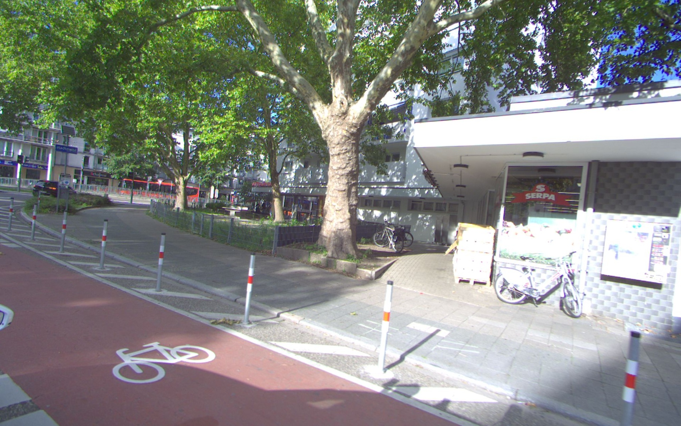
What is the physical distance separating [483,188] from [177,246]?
1105 cm

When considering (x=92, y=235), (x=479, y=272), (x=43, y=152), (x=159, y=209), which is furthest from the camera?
(x=43, y=152)

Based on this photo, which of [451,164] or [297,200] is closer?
[451,164]

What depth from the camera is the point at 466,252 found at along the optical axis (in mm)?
8451

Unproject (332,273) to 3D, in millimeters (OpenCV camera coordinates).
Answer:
(-220, 1167, 8289)

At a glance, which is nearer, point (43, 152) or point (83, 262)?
point (83, 262)

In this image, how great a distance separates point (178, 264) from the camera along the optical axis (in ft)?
25.8

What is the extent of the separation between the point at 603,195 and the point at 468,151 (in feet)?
9.02

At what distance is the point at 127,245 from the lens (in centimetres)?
977

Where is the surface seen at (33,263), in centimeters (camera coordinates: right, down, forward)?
(-582, 74, 660)

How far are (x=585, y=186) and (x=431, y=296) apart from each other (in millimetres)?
3792

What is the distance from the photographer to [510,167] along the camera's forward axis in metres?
8.01

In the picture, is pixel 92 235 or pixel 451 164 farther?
pixel 92 235

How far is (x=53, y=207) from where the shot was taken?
16019 mm

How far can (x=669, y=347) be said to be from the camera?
17.9 feet

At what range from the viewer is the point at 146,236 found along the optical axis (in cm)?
1193

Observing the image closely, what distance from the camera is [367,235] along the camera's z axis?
1999cm

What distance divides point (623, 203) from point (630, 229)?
20.1 inches

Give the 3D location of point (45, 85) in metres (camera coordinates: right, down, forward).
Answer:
(-20.20, -8.98, 23.88)

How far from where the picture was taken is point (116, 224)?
14.3 metres

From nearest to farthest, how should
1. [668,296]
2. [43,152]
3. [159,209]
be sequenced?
[668,296] → [159,209] → [43,152]

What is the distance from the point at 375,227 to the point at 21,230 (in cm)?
1608

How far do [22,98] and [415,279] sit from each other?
29497 mm
